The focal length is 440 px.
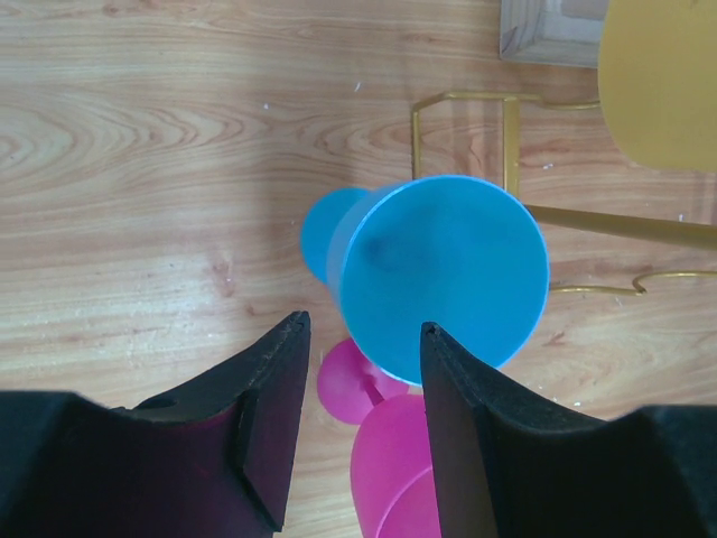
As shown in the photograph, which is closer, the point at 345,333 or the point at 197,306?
the point at 197,306

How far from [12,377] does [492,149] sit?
36.7 cm

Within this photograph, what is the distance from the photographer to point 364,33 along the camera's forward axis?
0.296m

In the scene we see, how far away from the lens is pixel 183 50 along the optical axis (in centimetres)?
27.1

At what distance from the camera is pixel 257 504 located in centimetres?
8.2

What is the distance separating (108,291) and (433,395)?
25.3 centimetres

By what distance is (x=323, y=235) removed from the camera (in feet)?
0.995

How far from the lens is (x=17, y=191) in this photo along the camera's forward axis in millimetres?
262

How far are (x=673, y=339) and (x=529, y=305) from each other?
33.7 centimetres

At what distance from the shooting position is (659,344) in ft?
1.355

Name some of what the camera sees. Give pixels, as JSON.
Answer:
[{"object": "blue glass", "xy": [443, 269]}, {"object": "magenta glass", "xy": [392, 460]}]

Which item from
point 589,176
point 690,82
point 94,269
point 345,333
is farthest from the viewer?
point 589,176

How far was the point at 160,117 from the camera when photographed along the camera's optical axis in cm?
27.4

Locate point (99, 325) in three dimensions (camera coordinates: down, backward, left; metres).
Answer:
(0.035, -0.286, 0.176)

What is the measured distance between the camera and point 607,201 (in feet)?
1.214

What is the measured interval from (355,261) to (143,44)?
19.2 centimetres

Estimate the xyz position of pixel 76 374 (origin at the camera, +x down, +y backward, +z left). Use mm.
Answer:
(68, -288, 192)

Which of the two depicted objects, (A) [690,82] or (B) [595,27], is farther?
(B) [595,27]
